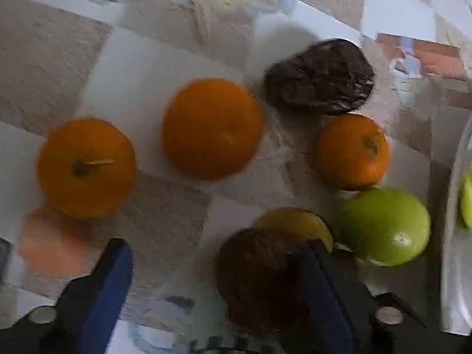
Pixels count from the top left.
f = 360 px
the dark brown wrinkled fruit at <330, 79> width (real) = 1.3 inches
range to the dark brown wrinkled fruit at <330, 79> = 6.1 inches
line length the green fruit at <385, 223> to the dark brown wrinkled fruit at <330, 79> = 2.7 inches
